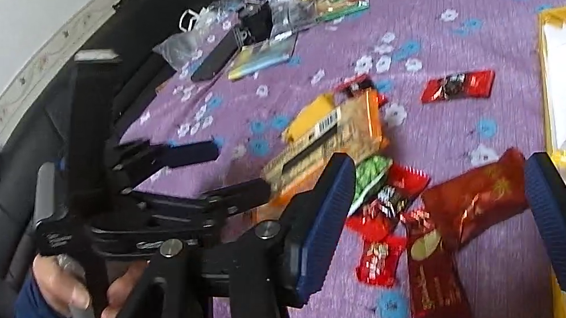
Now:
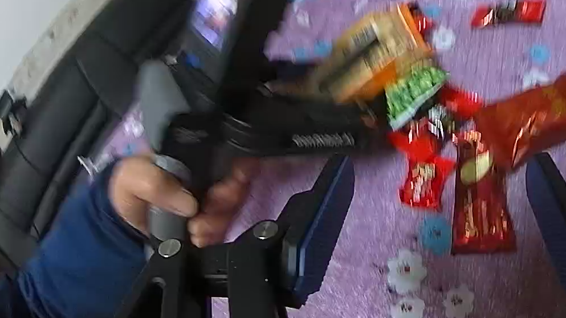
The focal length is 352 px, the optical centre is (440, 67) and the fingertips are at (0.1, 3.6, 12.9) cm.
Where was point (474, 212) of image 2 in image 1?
[428, 287]
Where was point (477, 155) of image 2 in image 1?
[425, 234]
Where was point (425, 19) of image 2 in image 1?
[378, 95]
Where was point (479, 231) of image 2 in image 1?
[435, 303]
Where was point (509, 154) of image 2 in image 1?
[456, 232]
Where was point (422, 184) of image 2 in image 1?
[376, 263]
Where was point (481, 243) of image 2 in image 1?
[437, 314]
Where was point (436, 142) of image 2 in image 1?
[389, 221]
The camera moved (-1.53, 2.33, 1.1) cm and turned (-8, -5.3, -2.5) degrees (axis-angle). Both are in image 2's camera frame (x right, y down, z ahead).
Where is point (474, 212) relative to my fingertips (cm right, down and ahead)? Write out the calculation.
In image 1: (428, 287)
Lens distortion: too large to triangulate
Depth by eye ~ 18.3 cm
Right of the camera ~ 1.9 cm
Down from the camera ~ 8.0 cm
From the fingertips = (right, down, depth) - fingertips = (1.9, 8.0, 18.3) - (0.1, 3.6, 12.9) = (1.8, 4.4, 5.4) cm
Is that point where the fingertips would close? no
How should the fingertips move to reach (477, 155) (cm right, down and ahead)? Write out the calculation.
In image 1: (425, 234)
Lens distortion: too large to triangulate
Depth by eye ~ 20.8 cm
Right of the camera = (x - centre x) * depth / focal length = (477 - 440) * 20.8 / 352 = 2.2 cm
Down from the camera = (y - centre y) * depth / focal length = (155 - 67) * 20.8 / 352 = 5.2 cm
From the fingertips = (right, down, depth) - fingertips = (2.2, 5.2, 20.8) - (0.1, 3.6, 12.9) = (2.1, 1.6, 7.9) cm
Is that point where the fingertips would close? no
